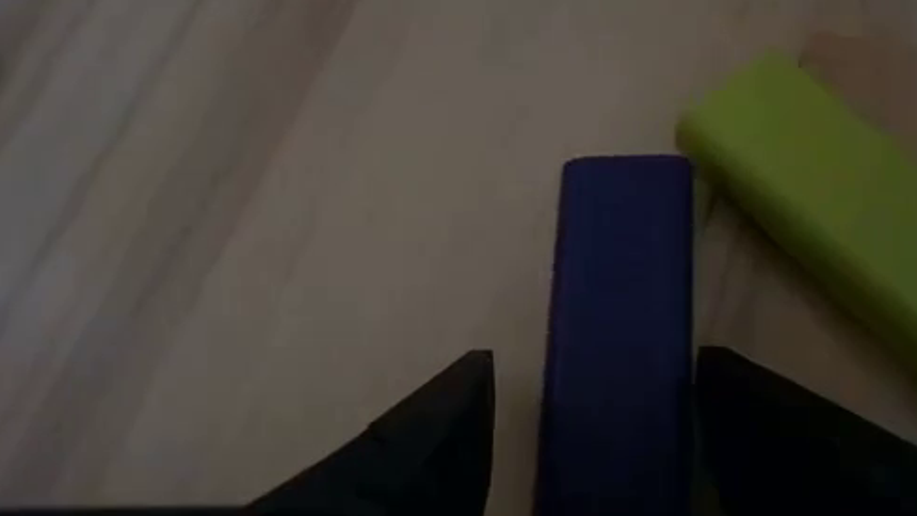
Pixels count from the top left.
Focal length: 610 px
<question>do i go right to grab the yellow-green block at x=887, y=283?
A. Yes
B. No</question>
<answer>A.</answer>
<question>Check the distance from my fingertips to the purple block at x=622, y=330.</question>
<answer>1.6 cm</answer>
